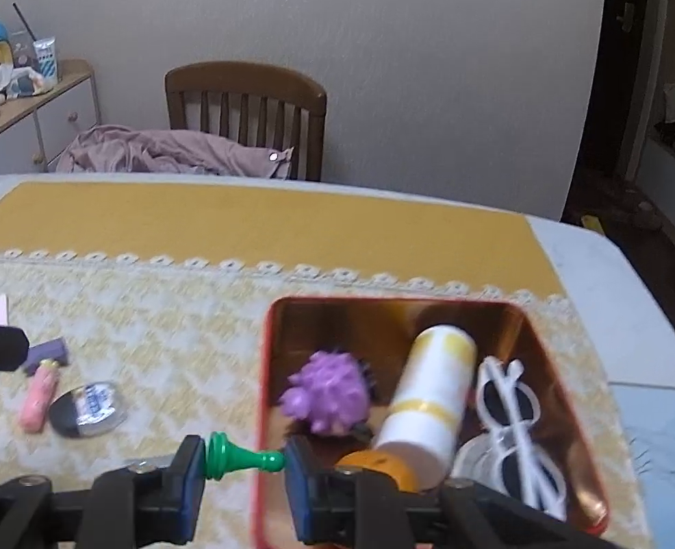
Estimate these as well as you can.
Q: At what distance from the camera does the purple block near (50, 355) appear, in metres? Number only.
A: 0.337
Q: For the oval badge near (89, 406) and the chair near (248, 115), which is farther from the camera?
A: chair
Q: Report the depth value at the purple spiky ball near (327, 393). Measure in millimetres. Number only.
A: 288
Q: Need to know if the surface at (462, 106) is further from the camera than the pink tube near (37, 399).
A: Yes.
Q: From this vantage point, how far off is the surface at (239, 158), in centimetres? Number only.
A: 101.3
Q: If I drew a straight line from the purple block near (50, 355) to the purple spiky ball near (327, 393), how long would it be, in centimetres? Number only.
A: 21.6
